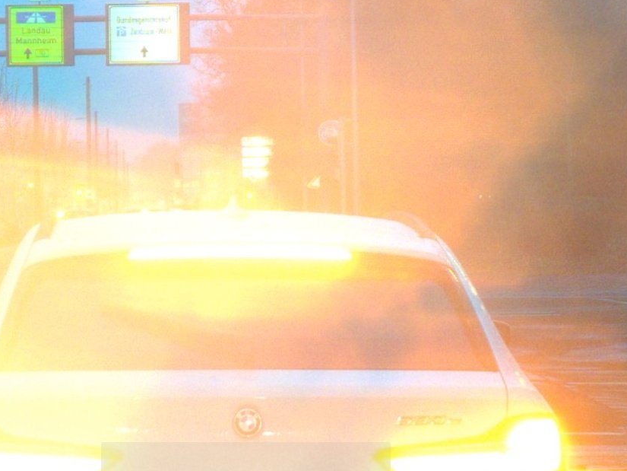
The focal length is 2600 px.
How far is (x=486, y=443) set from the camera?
627 centimetres

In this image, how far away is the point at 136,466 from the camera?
20.3ft

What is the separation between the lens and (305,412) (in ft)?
20.4

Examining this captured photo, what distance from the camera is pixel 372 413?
6219 mm

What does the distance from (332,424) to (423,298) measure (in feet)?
1.21

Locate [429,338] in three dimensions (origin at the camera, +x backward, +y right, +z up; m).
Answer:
(-6.29, 0.28, -0.25)

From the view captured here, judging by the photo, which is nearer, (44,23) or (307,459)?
(307,459)

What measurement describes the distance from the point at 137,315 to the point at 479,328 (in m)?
0.82

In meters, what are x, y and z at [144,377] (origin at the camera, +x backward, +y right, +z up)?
(-6.22, -0.41, -0.34)

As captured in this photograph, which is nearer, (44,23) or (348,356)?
(348,356)

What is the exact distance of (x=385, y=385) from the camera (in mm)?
6265

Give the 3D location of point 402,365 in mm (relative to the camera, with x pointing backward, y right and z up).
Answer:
(-6241, 212, -310)

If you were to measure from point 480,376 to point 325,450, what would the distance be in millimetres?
409

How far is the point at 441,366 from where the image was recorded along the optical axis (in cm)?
625

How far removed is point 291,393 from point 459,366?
410 millimetres

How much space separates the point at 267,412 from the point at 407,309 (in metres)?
0.42

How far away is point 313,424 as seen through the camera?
620 centimetres

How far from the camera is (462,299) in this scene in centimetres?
625

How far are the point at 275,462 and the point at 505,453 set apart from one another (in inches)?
21.7

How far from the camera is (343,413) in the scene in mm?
6219
